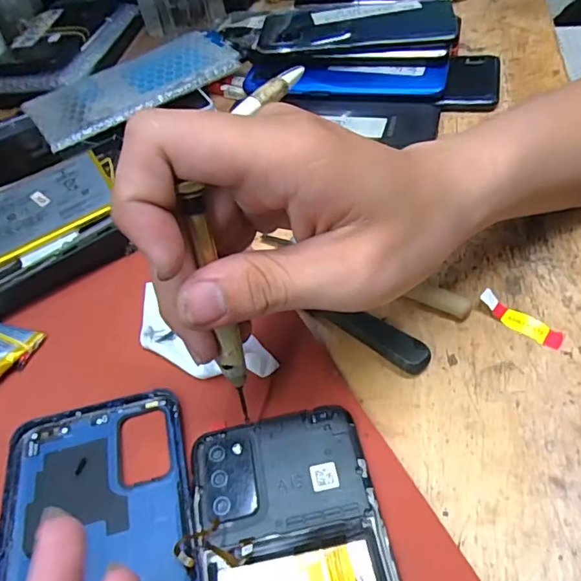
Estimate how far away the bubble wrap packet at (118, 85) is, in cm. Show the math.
Edges: (38, 129), (231, 46)
Real span ≈ 17.8 cm
Span in pixels = sqrt((231 - 38)^2 + (129 - 46)^2) = 210 px
Focal length ≈ 500 px
Distance = focal length * real span / span in pixels = 500 * 17.8 / 210 = 42.4 cm
